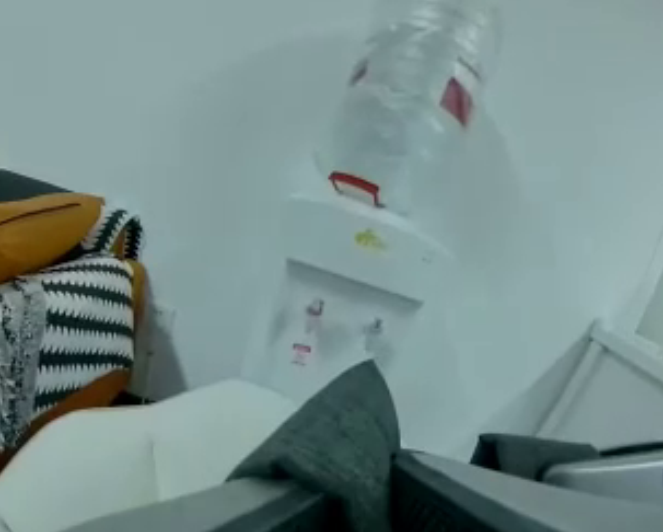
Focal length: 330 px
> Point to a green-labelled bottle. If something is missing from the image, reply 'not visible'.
not visible
> Where in the image can you see the bottle? If something is missing from the image, reply 'not visible'.
(416,75)
